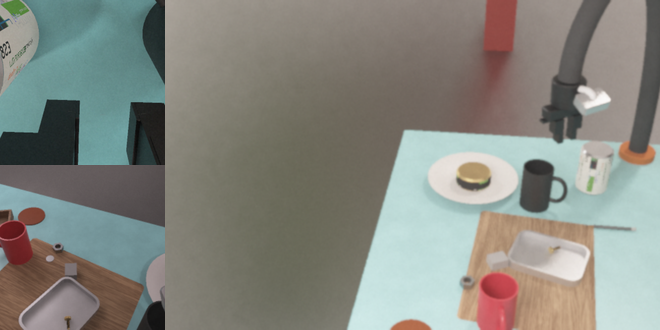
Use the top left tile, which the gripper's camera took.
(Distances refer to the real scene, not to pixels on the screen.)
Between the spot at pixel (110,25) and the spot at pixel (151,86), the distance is 3 inches.
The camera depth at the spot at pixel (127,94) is 11 inches.
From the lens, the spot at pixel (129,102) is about 11 inches away.
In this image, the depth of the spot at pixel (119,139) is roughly 12 inches.
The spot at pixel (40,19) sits 10 inches from the camera.
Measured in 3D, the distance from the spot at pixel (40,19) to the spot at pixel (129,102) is 4 inches.
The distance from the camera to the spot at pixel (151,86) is 11 inches.
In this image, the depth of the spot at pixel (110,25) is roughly 10 inches.
